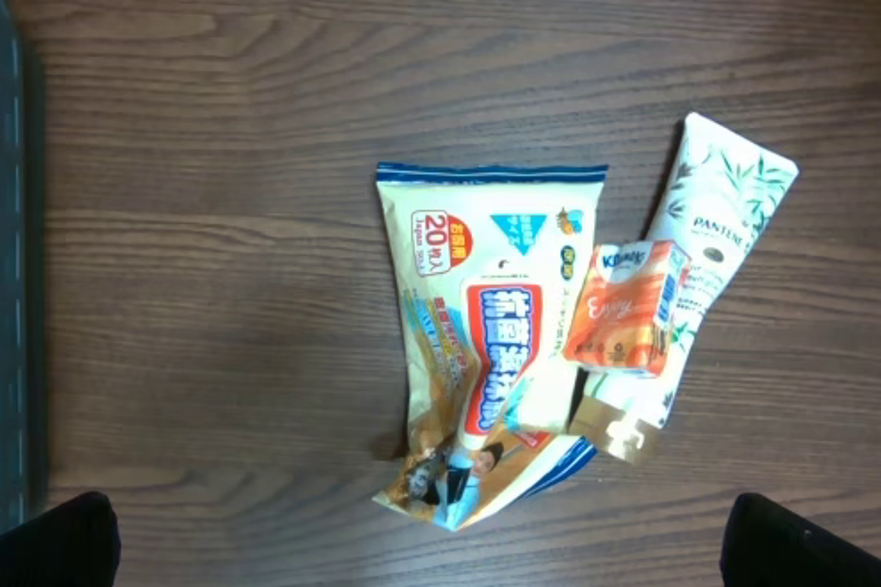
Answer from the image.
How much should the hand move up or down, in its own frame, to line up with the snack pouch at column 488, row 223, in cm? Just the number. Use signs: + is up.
-2.2
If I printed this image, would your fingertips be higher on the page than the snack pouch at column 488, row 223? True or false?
False
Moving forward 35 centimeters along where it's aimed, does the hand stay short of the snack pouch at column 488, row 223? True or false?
False
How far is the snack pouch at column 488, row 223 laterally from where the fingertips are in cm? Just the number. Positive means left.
-4.5
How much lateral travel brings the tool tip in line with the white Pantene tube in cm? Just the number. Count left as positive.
-19.2
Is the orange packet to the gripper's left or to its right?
right
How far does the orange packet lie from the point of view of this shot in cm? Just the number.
32.8
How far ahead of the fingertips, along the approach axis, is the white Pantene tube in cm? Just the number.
27.5
